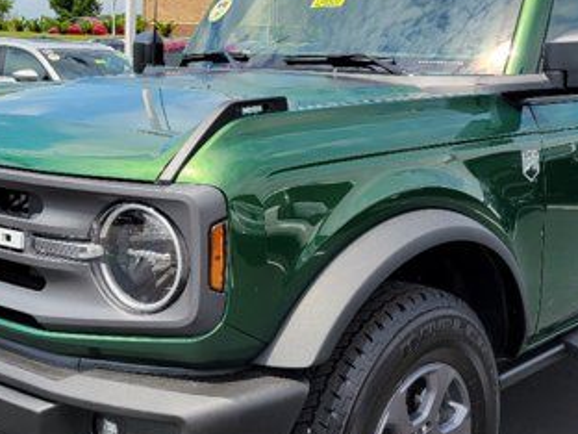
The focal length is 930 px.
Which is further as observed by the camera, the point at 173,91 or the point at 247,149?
the point at 173,91

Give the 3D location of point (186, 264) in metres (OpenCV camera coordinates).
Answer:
(-0.22, 0.10, 2.03)

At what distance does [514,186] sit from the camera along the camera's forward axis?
287 cm

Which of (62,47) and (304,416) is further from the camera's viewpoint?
(62,47)

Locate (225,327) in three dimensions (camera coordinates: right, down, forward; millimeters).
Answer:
(-141, 243, 2057)

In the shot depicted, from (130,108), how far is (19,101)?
406 mm

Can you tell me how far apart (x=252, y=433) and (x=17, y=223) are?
0.75 metres

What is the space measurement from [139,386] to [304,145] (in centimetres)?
69

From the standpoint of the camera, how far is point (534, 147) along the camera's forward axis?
2.97m

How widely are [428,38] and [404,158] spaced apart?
857mm

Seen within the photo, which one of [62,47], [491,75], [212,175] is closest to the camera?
[212,175]

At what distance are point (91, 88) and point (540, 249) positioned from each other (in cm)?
152

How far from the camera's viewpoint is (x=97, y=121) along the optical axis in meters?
2.37

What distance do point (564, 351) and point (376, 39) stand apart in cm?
130

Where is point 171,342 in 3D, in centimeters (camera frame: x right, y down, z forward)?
(-26, 28, 207)

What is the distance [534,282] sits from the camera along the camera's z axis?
3.00m

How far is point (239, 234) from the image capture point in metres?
2.05

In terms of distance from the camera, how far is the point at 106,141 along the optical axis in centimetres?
220

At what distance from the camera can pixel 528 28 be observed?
310cm

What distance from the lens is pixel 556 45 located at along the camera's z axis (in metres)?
2.91

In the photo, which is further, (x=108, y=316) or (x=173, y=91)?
(x=173, y=91)

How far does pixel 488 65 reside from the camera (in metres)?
3.05

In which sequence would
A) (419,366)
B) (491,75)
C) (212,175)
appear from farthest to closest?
1. (491,75)
2. (419,366)
3. (212,175)
